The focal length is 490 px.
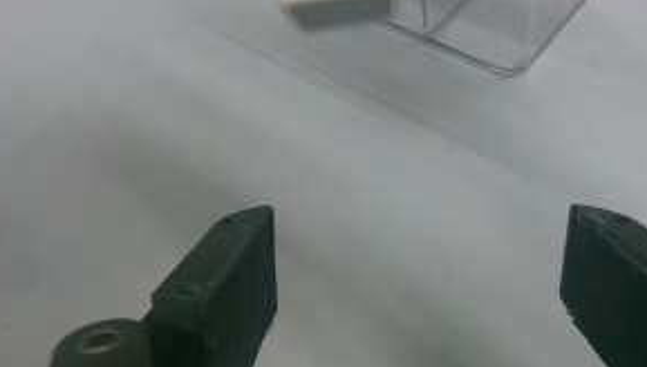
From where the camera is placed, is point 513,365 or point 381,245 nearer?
point 513,365

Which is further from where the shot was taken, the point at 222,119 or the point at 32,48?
the point at 32,48

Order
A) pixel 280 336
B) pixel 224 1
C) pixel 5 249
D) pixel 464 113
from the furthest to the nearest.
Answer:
pixel 224 1 → pixel 5 249 → pixel 464 113 → pixel 280 336

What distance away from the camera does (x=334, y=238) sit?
0.165 m

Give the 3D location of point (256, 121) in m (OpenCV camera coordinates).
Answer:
(-0.026, -0.025, 0.203)

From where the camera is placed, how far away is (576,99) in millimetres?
169

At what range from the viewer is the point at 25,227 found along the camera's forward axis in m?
0.204

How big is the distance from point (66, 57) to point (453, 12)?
19.0 centimetres

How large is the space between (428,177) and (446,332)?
54mm

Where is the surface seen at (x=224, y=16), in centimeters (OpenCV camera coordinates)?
(-4.6, -8.0, 24.6)

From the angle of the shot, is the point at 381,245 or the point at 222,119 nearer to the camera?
the point at 381,245

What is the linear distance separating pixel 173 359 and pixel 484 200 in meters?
0.118

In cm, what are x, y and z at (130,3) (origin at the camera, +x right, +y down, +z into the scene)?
(-9.9, -9.4, 27.3)

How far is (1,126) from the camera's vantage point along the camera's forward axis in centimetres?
24.2

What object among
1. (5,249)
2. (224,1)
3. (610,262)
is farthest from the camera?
(224,1)

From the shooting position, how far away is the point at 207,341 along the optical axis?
0.066 metres

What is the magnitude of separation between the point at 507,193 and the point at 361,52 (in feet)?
0.298

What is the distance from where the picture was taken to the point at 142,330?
6.6 centimetres

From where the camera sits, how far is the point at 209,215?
184 mm

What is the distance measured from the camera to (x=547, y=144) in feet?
0.533

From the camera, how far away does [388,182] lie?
0.562 ft

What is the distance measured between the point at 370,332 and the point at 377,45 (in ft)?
0.402
